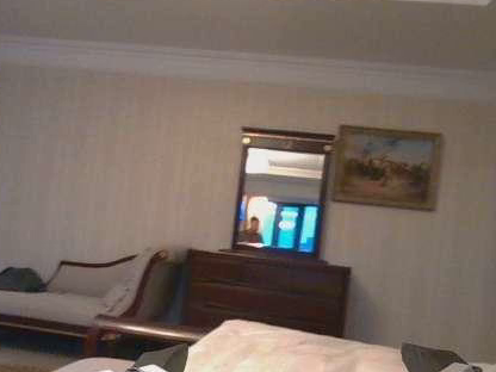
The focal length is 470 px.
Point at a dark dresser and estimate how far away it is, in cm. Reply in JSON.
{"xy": [298, 293], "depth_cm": 320.1}
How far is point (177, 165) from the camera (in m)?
3.821
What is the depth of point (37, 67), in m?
3.958
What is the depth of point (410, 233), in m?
3.633
